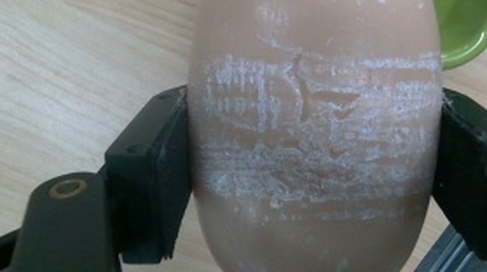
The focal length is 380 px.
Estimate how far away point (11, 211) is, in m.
0.174
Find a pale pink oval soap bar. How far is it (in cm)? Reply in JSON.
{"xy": [315, 91], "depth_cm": 6.9}
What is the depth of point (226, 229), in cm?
8.2
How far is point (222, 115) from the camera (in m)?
0.075
